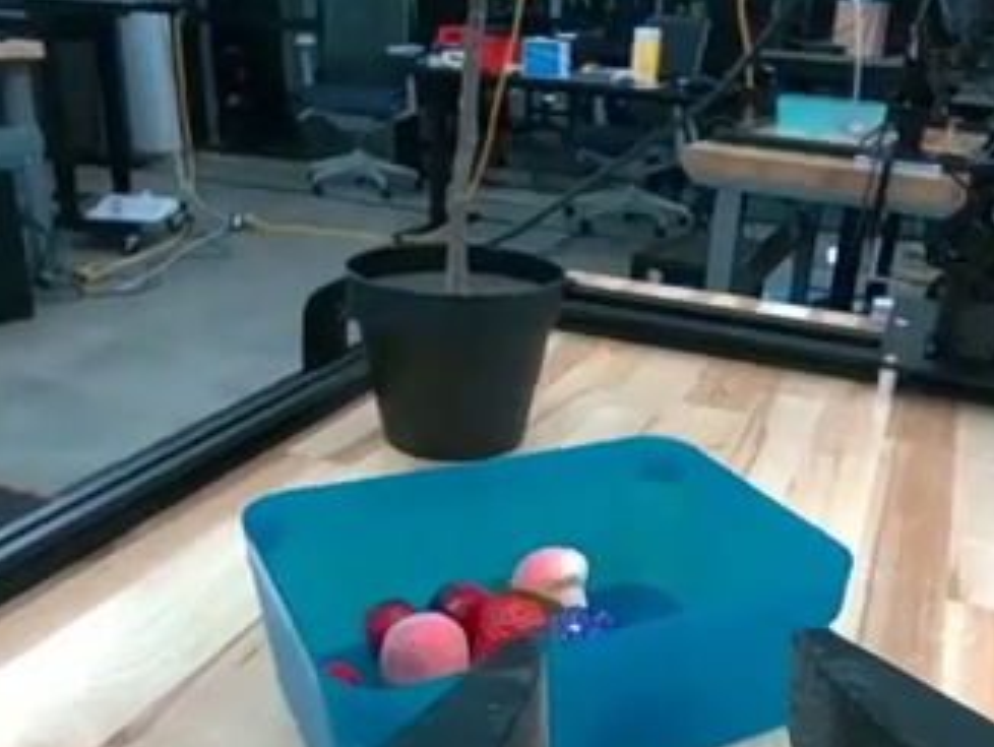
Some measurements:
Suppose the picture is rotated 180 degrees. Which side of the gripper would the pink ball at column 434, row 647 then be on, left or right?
right

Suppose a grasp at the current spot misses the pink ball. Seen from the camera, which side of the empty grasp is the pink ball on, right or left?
left

